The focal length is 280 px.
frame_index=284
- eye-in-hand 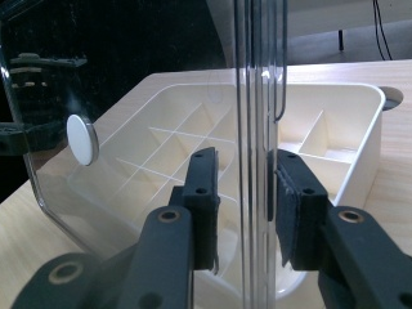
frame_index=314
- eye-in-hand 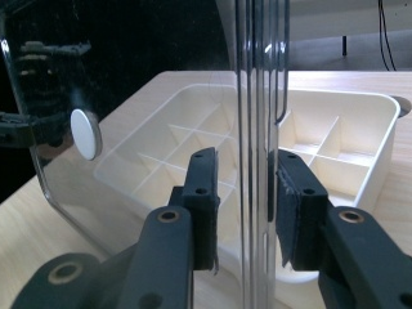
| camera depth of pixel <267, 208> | 86 millimeters |
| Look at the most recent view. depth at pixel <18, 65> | 280 millimeters |
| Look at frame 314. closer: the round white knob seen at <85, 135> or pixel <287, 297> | pixel <287, 297> |
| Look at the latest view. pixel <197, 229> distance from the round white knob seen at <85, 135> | 183 millimeters |
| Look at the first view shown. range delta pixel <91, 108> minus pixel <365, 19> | -1179 millimeters |
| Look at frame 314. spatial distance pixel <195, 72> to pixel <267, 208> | 76 millimeters |
